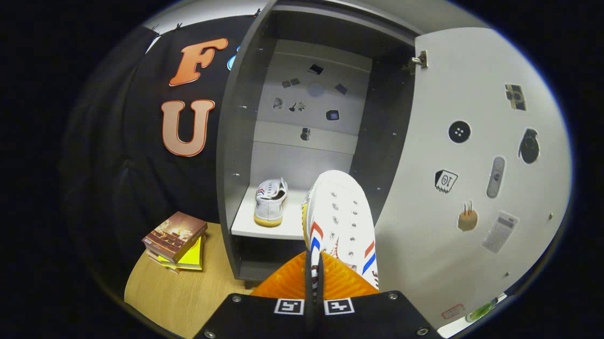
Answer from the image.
What's the z-distance of point (409, 226) from the camera?

26.4 centimeters

Need the closer of point (441, 82) and point (313, 108) to the camera.

point (441, 82)

What is the distance between point (350, 49) and point (277, 151), measured point to point?

49.4 centimeters

Give me the depth of point (298, 173).

60.0 centimeters

Work out how far point (197, 108) is from the camera's viewpoint.

59.0 centimeters

Please report the distance between the lens and point (277, 151).

56.8 centimeters

At what distance from the camera does point (350, 49) appear?

46.8 centimeters

Point (409, 226) from point (313, 108), distance?

47.2 centimeters

